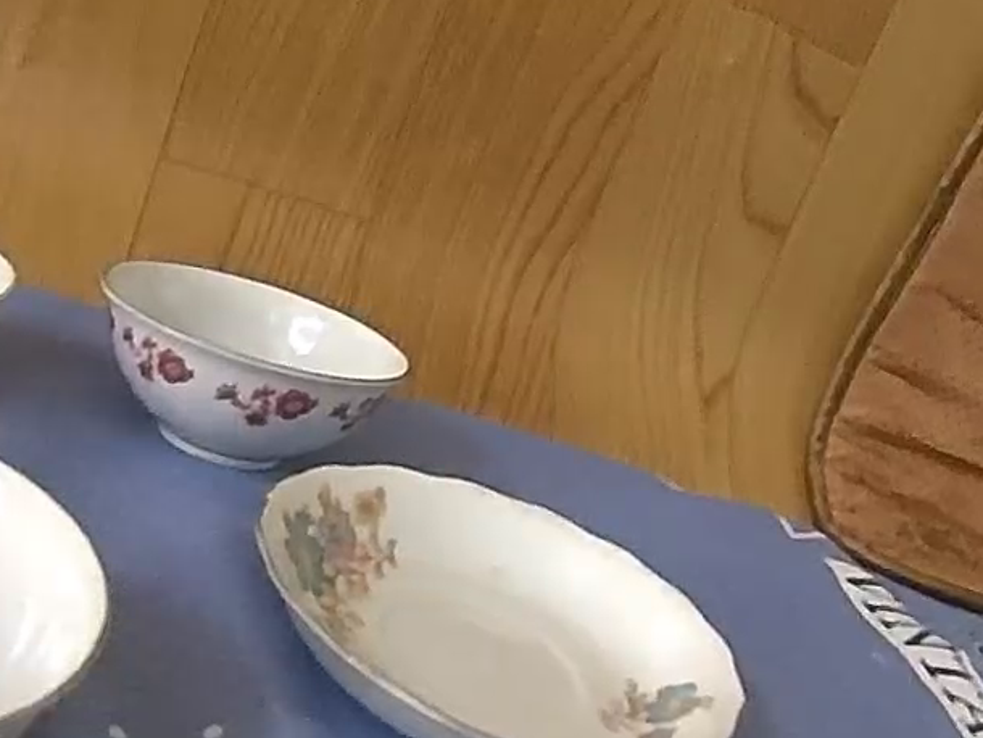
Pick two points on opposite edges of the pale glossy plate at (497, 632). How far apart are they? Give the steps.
Actual span ~ 11.1 cm
Edge pixels: (259, 544), (736, 723)
Span in pixels = sqrt((736 - 259)**2 + (723 - 544)**2) = 509 px
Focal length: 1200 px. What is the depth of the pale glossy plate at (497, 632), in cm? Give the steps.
Depth = focal length * actual span / span in pixels = 1200 * 11.1 / 509 = 26.2 cm
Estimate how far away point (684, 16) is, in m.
0.455
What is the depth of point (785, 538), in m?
0.457
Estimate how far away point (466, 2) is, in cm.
44.4
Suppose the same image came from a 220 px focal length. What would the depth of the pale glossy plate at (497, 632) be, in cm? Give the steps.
Depth = focal length * actual span / span in pixels = 220 * 11.1 / 509 = 4.8 cm
